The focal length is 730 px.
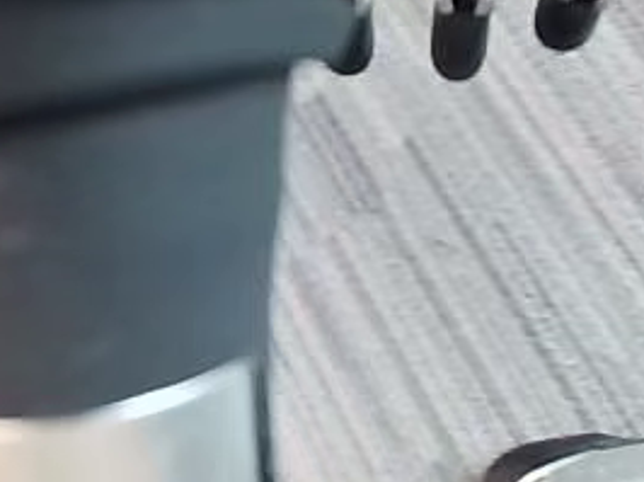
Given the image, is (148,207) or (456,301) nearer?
(148,207)

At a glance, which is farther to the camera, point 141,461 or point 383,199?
point 383,199

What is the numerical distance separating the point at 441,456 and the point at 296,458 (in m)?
0.130

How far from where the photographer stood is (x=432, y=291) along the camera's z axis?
0.614m

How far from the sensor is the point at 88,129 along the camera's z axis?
0.138 ft

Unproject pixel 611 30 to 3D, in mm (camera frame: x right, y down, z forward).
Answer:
(243, -177, 600)

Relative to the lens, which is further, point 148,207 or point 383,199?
point 383,199

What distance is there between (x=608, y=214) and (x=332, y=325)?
0.819ft

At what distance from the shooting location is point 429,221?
62.6 cm

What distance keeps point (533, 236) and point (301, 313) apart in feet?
0.703

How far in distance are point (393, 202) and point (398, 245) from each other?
0.130ft

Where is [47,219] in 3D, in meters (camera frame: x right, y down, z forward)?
(-0.016, -0.001, 0.043)

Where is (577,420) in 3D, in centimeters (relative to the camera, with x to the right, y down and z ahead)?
(19.7, 13.8, 55.7)

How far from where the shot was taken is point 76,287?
1.77 inches

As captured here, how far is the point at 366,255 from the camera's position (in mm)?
642

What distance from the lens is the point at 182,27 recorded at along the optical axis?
0.158ft

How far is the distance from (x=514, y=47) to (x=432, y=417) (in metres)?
0.324

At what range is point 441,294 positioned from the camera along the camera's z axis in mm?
611

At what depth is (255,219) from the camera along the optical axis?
0.190 ft

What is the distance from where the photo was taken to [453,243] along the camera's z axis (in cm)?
61.5

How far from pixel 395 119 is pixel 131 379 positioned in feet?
2.042
